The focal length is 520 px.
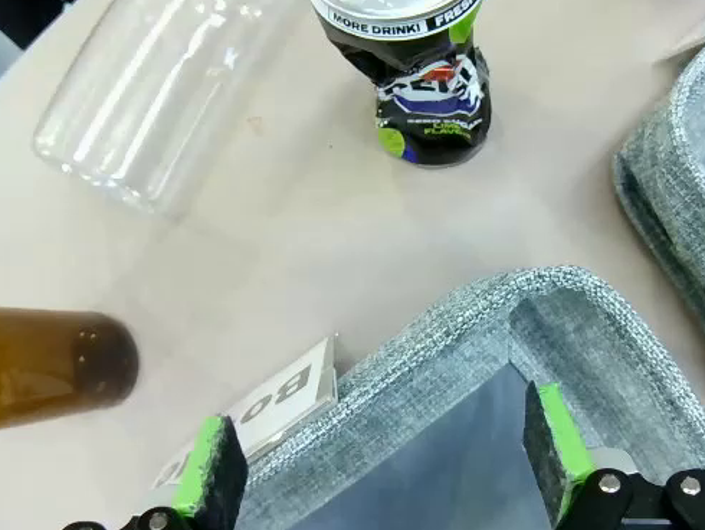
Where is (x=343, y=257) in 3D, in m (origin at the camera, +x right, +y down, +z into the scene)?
(-0.005, -0.004, 0.256)

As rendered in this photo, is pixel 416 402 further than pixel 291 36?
No

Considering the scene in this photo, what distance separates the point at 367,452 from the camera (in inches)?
9.33

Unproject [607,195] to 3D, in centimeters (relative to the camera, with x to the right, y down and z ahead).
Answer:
(12.6, -3.5, 23.6)

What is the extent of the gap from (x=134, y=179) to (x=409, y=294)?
0.17m

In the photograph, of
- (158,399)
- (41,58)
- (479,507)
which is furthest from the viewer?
(41,58)

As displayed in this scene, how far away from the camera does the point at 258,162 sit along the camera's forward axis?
269 mm

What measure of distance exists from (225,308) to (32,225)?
152 mm

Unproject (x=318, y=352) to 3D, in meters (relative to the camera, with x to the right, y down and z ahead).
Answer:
(-0.015, 0.039, 0.230)

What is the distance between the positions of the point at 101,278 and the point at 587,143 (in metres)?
0.28

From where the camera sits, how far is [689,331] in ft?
0.72

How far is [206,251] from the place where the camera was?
0.882ft

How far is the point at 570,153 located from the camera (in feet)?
0.79

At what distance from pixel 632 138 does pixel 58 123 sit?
335mm

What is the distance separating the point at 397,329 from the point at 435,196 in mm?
67

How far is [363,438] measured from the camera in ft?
0.77

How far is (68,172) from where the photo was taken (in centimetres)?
29.3

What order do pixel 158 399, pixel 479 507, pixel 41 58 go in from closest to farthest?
1. pixel 479 507
2. pixel 158 399
3. pixel 41 58

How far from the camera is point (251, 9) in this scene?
277mm

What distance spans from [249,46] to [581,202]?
0.20 meters

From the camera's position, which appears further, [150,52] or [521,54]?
[150,52]

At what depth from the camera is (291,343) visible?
256 mm

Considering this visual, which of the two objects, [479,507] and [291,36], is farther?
[291,36]
